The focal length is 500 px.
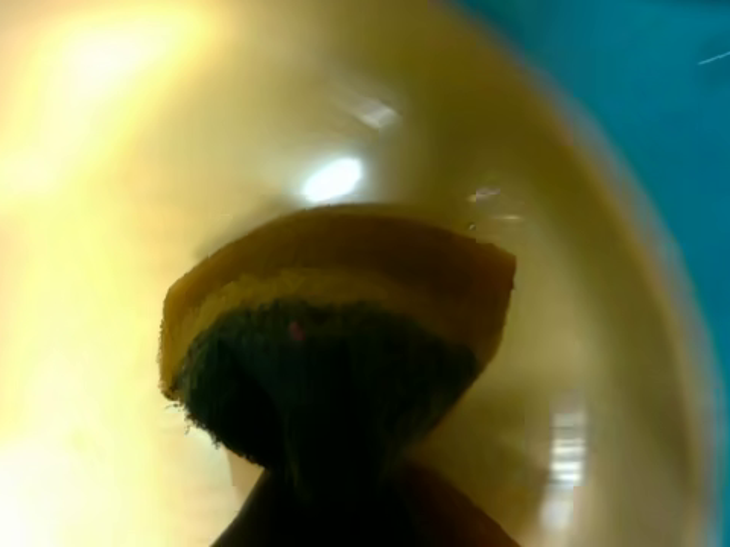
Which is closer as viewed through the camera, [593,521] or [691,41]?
[691,41]

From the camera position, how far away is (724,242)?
0.278 feet

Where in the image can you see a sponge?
(345, 312)

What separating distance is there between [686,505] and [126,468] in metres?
0.12

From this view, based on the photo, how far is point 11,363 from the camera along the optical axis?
102 mm

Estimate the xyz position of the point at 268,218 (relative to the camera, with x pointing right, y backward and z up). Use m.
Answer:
(-0.018, -0.090, 0.010)

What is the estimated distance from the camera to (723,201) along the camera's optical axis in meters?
0.08

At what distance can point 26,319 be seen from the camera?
99 mm

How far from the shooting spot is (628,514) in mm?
101

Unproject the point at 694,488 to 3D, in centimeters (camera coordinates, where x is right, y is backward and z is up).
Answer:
(6.3, -9.9, -4.1)

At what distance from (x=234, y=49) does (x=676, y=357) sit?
95 mm

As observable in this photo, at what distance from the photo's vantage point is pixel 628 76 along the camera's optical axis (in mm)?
77

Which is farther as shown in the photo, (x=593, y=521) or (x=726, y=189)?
(x=593, y=521)

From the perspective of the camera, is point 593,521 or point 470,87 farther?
point 593,521

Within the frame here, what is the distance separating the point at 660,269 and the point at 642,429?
0.103 feet

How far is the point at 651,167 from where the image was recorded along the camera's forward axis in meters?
0.08

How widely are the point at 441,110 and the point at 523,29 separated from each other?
0.055 feet

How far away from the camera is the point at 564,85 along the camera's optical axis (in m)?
0.08
